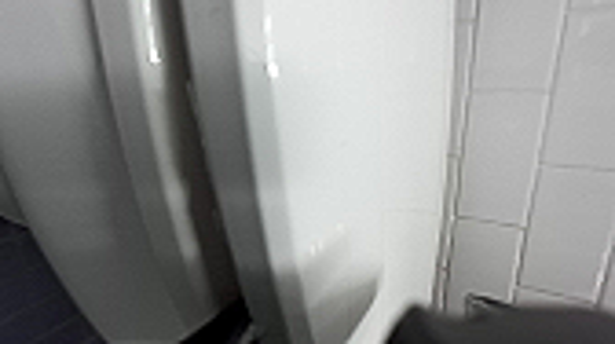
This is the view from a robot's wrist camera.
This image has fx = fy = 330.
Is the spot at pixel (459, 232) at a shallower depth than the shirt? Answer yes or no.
Not in this picture

Let me know the depth of the spot at pixel (591, 16). (Unit: cm) Number only.
34.7

Find the tiled wall and give the pixel.
(554, 166)

how far away is the spot at pixel (583, 159) from the camera in this shot
(Unit: cm) Number only.
36.9

